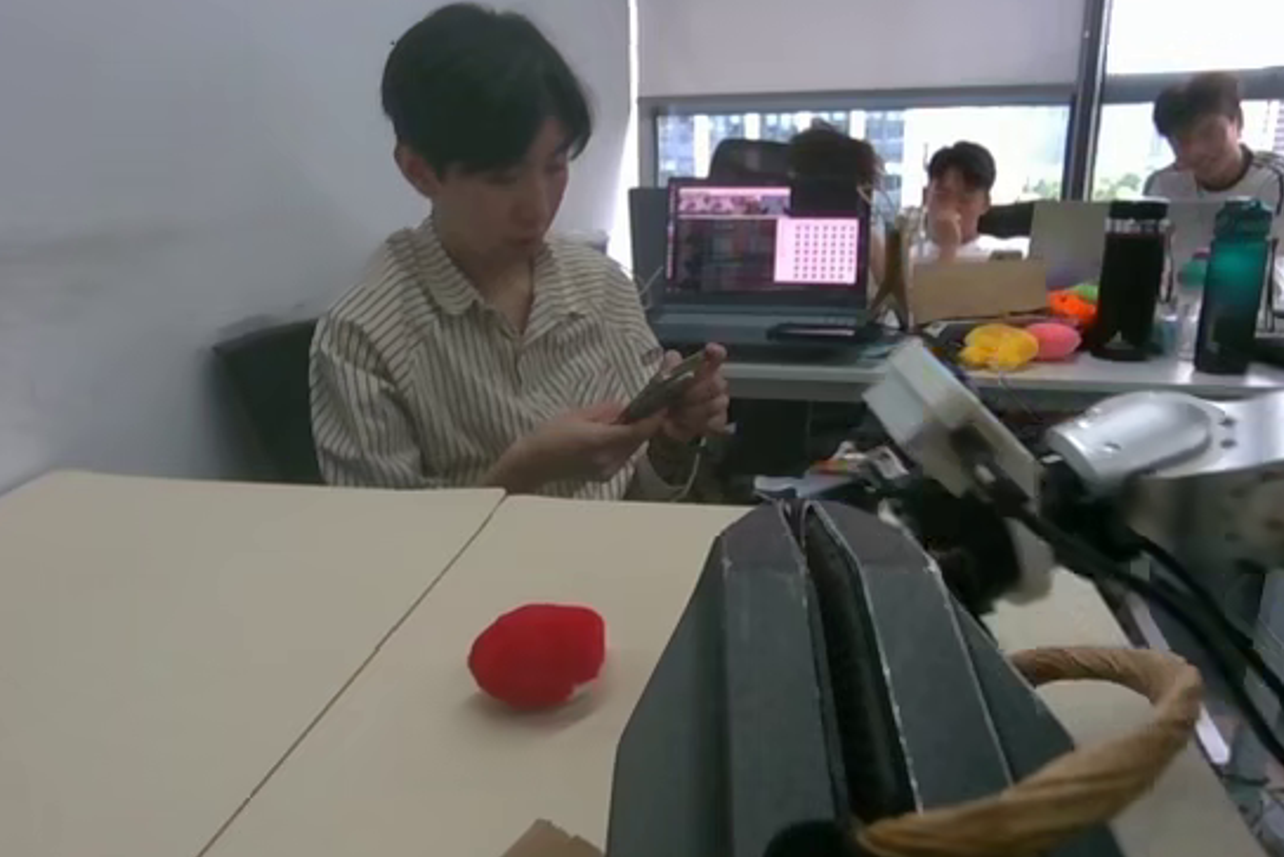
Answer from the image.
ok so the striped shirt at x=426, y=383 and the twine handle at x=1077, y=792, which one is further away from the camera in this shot The striped shirt is further away.
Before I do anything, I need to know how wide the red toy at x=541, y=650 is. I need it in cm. Maybe 7.0 centimeters.
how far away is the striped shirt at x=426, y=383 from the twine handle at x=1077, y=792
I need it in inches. roughly 38.9 inches
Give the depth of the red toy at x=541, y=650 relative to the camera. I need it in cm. 48.2 centimeters from the camera.
